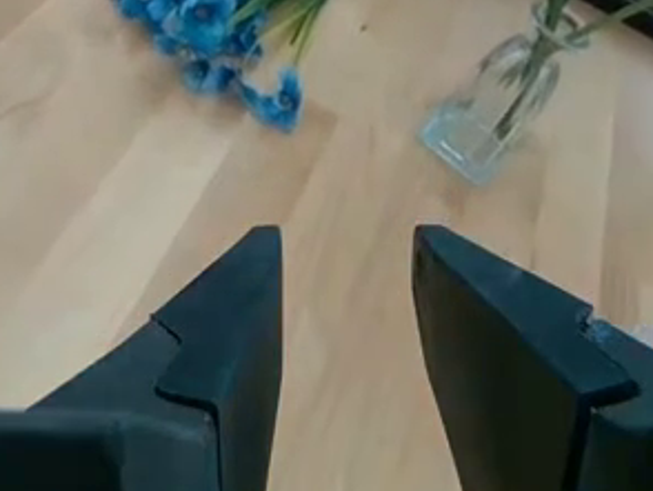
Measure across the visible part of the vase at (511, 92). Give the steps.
Physical span ≈ 4.5 cm
Endpoints: (477, 68), (539, 112)
Span in the image = √((539 - 477)² + (112 - 68)²) = 76 px
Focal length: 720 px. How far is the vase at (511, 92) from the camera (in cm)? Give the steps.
Depth = focal length · physical span / span in the image = 720 · 4.5 / 76 = 42.6 cm
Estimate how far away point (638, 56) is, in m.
0.617
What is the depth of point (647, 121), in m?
0.563
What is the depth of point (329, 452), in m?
0.322
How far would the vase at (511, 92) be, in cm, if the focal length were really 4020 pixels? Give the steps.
Depth = focal length · physical span / span in the image = 4020 · 4.5 / 76 = 238.0 cm
